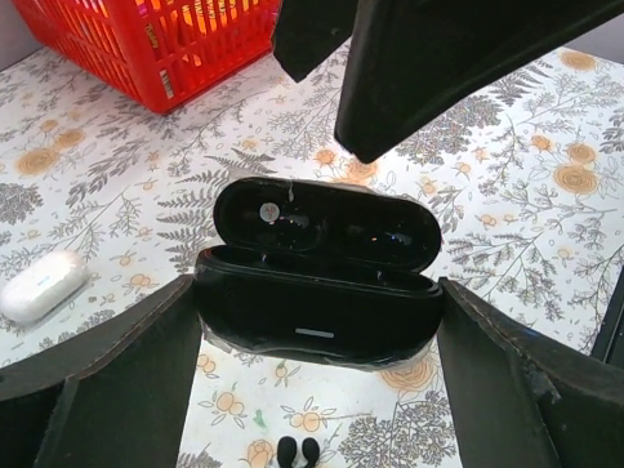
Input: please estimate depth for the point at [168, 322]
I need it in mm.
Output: Looks like 116 mm.
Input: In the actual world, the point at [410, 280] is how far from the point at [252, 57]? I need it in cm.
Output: Looks like 52.9 cm.
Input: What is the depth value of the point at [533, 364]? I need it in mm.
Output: It's 86 mm away.
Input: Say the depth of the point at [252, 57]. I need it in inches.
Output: 23.8 in.
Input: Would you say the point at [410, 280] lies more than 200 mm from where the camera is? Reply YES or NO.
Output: NO
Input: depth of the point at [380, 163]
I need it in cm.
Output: About 49.5 cm.
